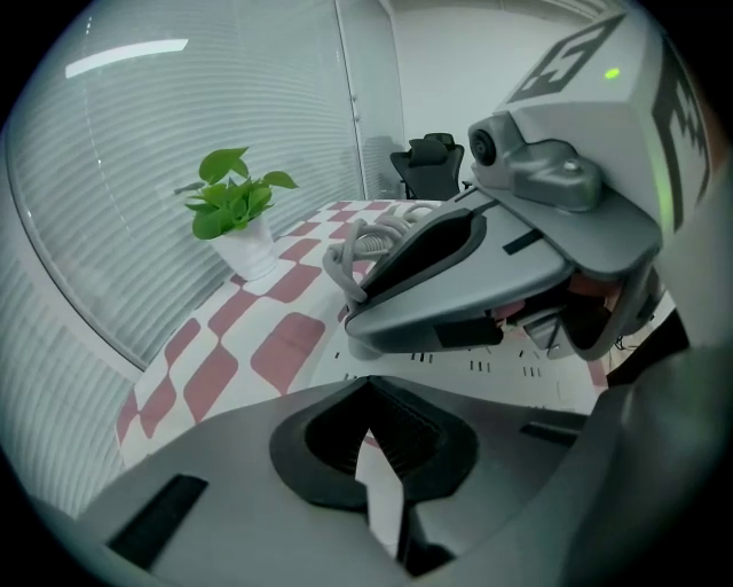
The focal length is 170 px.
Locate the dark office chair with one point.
430,162

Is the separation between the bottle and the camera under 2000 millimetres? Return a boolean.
The camera can't see the bottle from here.

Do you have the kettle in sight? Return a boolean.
False

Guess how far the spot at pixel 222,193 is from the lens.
In camera coordinates, the spot at pixel 222,193 has a depth of 181 millimetres.

